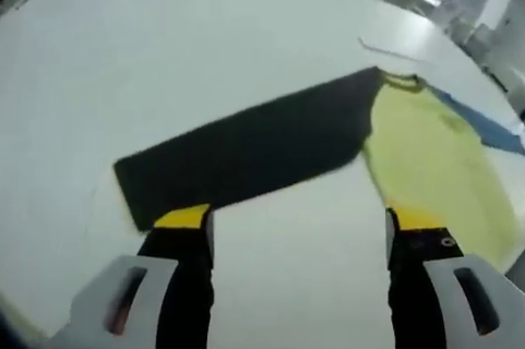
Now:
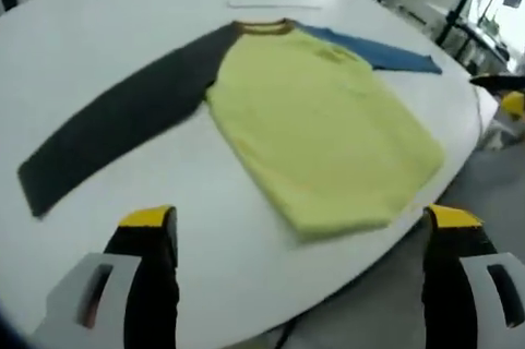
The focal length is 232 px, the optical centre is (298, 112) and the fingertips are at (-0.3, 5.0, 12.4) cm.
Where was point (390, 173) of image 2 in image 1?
[483, 245]
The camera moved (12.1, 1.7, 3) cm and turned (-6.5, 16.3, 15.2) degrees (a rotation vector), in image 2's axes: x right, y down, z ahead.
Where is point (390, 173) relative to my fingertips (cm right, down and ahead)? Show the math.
In image 1: (483, 245)
Lens distortion: too large to triangulate
Depth by eye: about 27.3 cm
Right of the camera: about 11.7 cm
Down from the camera: about 7.9 cm
Offset = (right, down, depth) - fingertips = (11.7, 7.9, 27.3) - (-0.3, 5.0, 12.4) = (12.0, 2.9, 14.9) cm
Would closing now pinch that exact spot? no
